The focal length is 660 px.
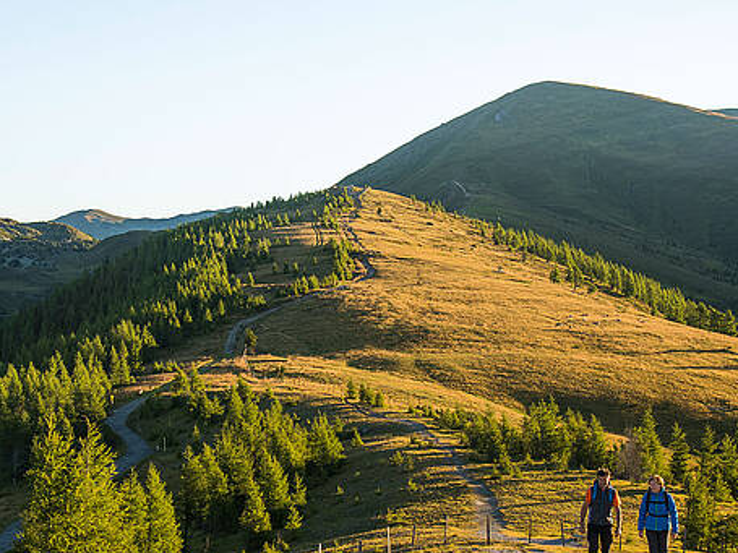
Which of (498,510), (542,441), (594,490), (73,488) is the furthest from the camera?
(542,441)

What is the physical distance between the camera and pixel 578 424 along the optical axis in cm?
6813

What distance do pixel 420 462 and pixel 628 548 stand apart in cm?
2597

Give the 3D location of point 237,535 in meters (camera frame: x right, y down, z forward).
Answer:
(-11.61, 23.09, 56.95)

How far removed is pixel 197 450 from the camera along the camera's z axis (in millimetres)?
73793

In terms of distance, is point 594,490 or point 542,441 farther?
point 542,441

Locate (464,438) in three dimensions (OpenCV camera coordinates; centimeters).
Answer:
(958, 1669, 6669)

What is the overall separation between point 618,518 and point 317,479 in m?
43.6

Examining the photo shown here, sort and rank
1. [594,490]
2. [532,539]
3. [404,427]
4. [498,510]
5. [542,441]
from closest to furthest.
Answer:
[594,490] → [532,539] → [498,510] → [542,441] → [404,427]

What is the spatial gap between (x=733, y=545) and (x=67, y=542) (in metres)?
40.6

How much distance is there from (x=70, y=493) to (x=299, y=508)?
2684 centimetres

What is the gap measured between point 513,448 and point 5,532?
55.5m

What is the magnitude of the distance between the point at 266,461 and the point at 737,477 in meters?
45.9

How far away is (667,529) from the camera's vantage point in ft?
77.9

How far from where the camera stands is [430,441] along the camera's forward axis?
67.5 meters

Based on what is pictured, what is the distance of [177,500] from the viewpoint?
60.9 metres

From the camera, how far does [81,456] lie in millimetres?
37445

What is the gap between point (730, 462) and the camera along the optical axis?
67219mm

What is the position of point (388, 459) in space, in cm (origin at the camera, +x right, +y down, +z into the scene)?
(177, 1755, 6184)

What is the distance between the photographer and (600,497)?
2356cm

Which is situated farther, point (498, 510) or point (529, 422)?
point (529, 422)

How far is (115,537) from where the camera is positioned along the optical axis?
117 ft

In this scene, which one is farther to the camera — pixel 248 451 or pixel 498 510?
pixel 248 451
